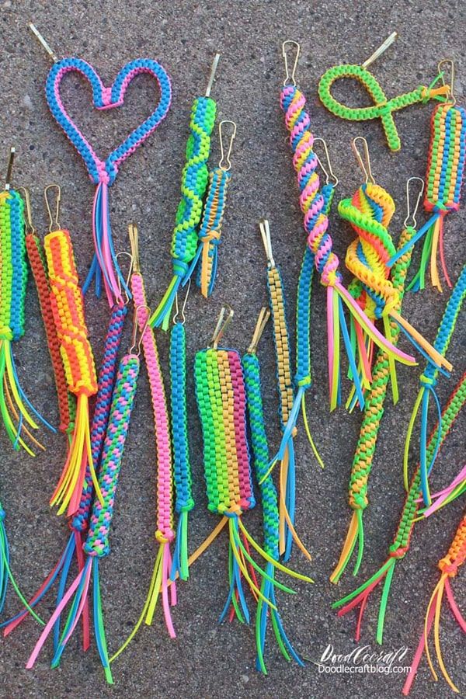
### Along the viewing direction, how far away is the heart shaped lanyard at [113, 159]? Tell me briefly.
I'd estimate 24.9 in.

### How far does the camera sit from the plastic lace keychain at [163, 463]? Tell me briefly.
Depth: 23.8 in.

### Tell me the distance between the heart shaped lanyard at [113, 159] and the plastic lace keychain at [163, 463]. Tell me briefly.
Roughly 7.3 in in a straight line.

### I'd like the distance from the camera to the spot at pixel [397, 5]. Tell me briefly.
Maybe 26.0 in.

### How far is it from the spot at pixel [147, 189] over to the spot at pixel [397, 5]? Tell me briefly.
About 7.8 in apart.

### Along the viewing direction, how far away is the spot at pixel [147, 189]? Tell me briefly.
It's 25.2 in away.

### Please estimate how far the spot at pixel [431, 98] lies from the spot at pixel [225, 87]. Tell me briefly.
Around 5.0 in, point to point.

### the depth at the spot at pixel [431, 98]? Tell me briefly.
It's roughly 25.5 in from the lens.

